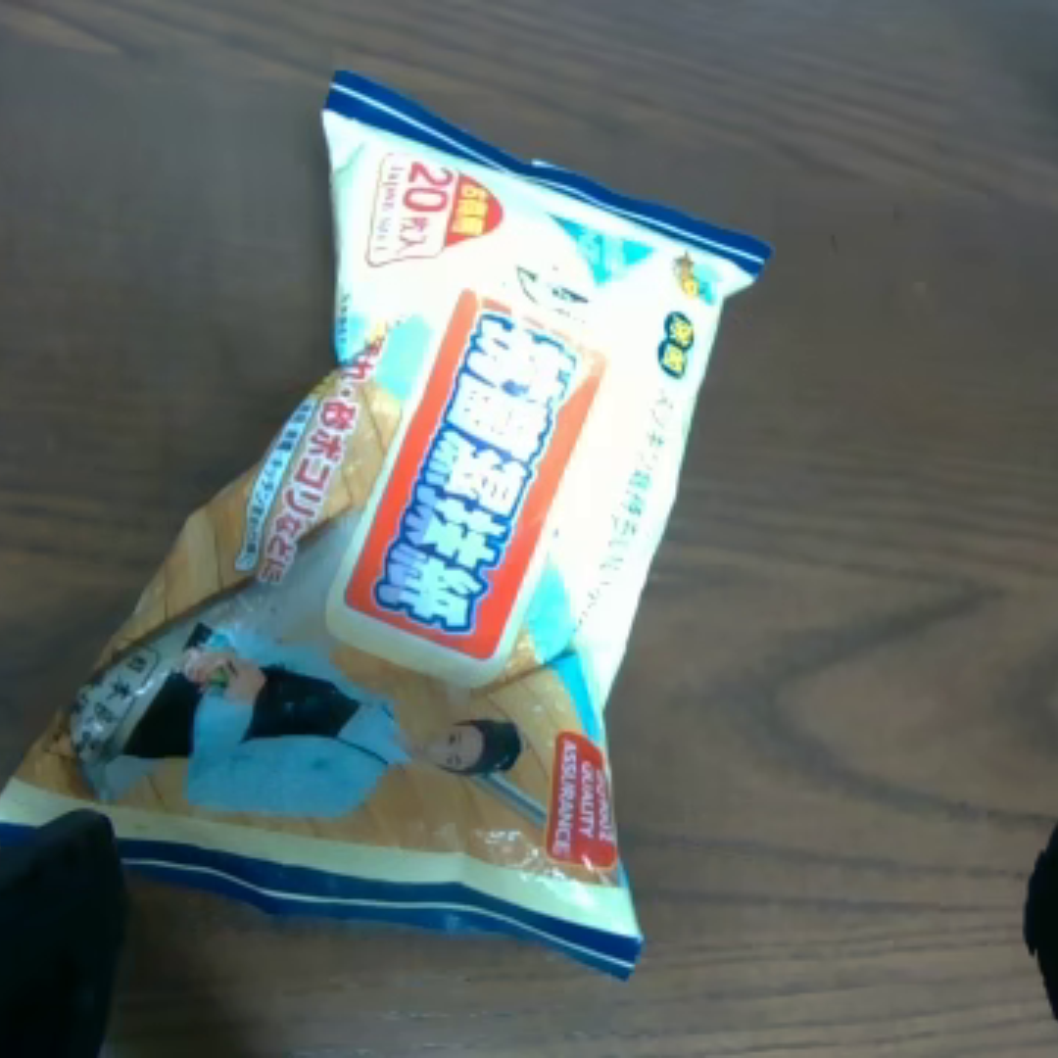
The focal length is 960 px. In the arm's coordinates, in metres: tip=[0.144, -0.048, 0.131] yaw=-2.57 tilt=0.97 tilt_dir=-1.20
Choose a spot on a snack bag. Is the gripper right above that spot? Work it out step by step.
Snack bag: pixel (324, 736)
Going straight down, the gripper lands at: (385, 953)
Gap right in the image ≈ -0.021 m
Gap up in the image ≈ 0.041 m
Image right, in the arm's axes = (cos(yaw), sin(yaw)) = (cos(-2.57), sin(-2.57)) = (-0.841, -0.541)
Image up, in the arm's axes = (-sin(yaw), cos(yaw)) = (0.541, -0.841)
Move = gap right * image right + gap up * image up = -0.021 * (-0.841, -0.541) + 0.041 * (0.541, -0.841) = (0.040, -0.023) m
Target = tip + move = (0.144, -0.048) + (0.040, -0.023) = (0.184, -0.071) m
Length of the move = sqrt(0.040^2 + (-0.023)^2) = 0.046 m
Lined up (within 0.02 m)? 0.046 >= 0.02, so no
